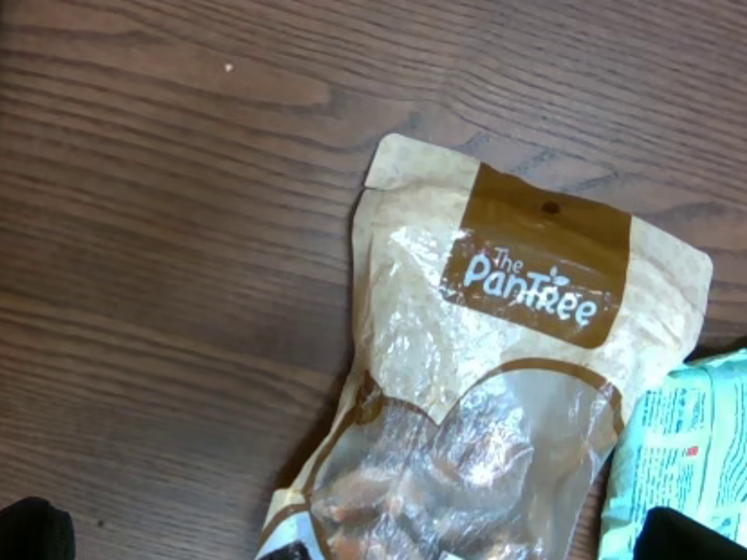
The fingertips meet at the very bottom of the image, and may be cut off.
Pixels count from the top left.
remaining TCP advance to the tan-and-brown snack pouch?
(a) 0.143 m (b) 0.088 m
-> (a) 0.143 m
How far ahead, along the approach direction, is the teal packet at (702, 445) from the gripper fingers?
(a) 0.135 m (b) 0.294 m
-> (a) 0.135 m
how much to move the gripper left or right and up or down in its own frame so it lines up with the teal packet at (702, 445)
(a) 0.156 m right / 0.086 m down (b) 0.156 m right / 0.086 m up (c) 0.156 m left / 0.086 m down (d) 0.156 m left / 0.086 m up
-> (a) 0.156 m right / 0.086 m down
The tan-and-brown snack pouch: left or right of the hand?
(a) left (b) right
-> (b) right
